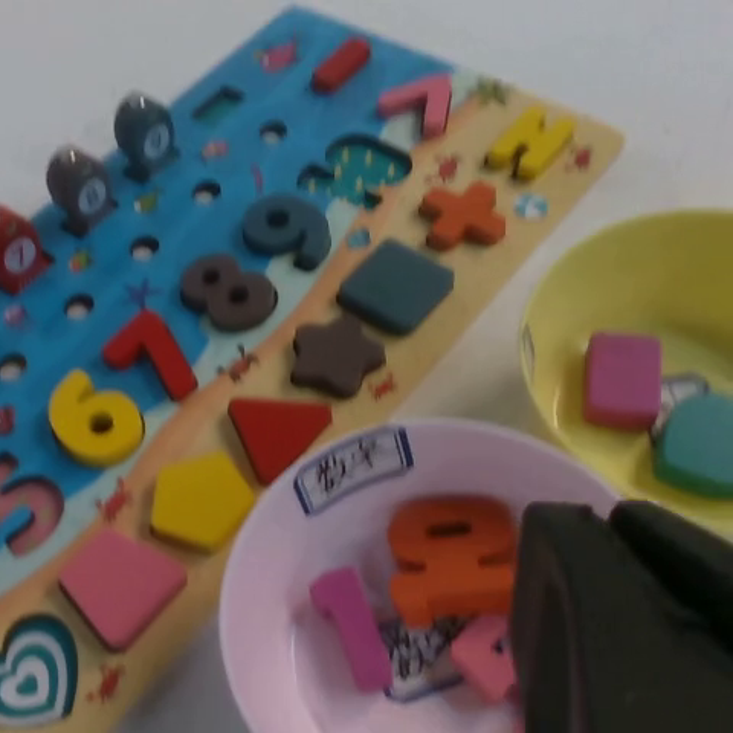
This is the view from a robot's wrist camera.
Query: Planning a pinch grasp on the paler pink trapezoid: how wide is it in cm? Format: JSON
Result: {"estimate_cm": 3.0}
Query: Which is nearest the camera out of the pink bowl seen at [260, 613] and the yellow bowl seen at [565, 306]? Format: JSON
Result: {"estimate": "pink bowl"}
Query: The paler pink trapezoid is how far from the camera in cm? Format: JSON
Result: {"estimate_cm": 29.3}
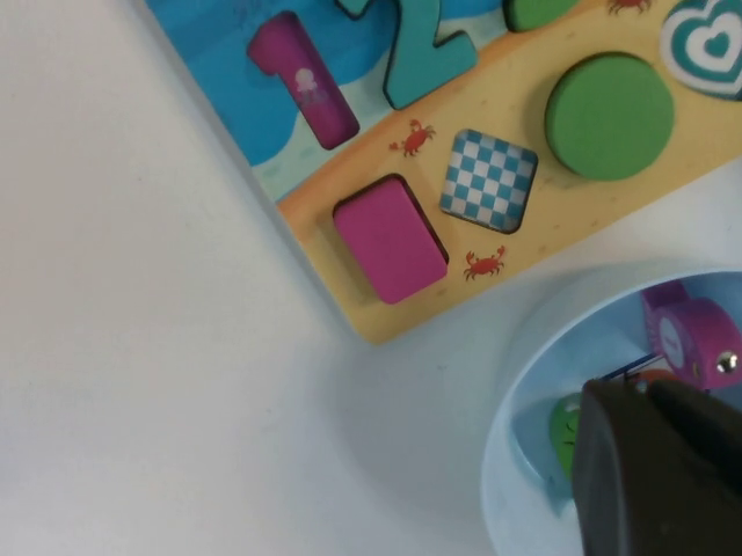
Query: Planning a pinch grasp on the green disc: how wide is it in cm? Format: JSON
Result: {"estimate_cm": 3.4}
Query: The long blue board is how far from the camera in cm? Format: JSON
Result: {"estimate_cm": 19.8}
